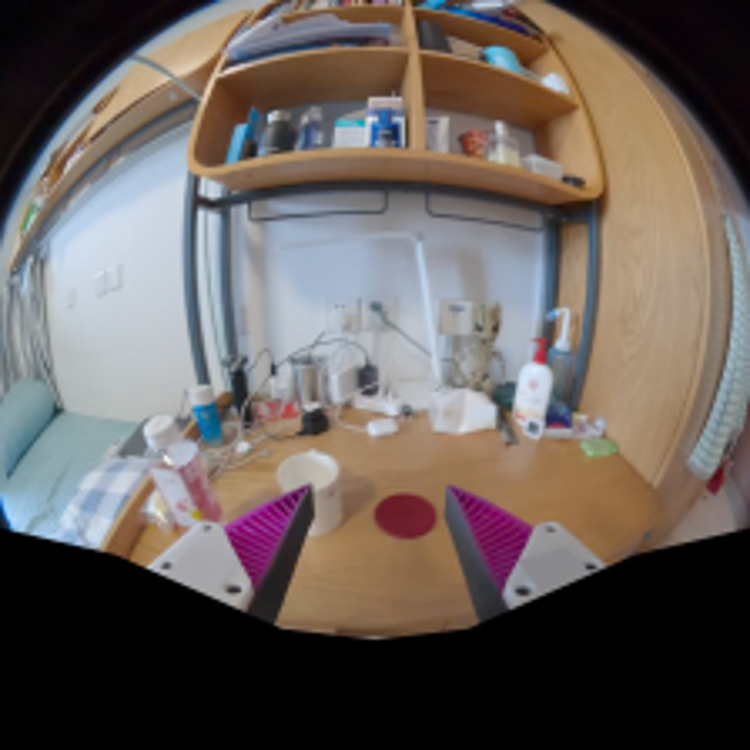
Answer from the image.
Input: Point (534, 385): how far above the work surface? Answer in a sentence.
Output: Its height is 10.2 cm.
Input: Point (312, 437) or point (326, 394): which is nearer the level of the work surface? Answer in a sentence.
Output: Point (312, 437) is lower.
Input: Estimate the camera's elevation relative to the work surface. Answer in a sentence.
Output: It's 31.7 cm up.
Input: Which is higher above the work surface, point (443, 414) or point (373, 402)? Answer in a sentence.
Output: Point (443, 414) is higher.
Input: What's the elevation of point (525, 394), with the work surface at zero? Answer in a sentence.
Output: Its height is 7.8 cm.
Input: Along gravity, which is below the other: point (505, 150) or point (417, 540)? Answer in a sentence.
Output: It's point (417, 540).
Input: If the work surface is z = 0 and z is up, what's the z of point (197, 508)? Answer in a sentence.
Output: It's 9.2 cm up.
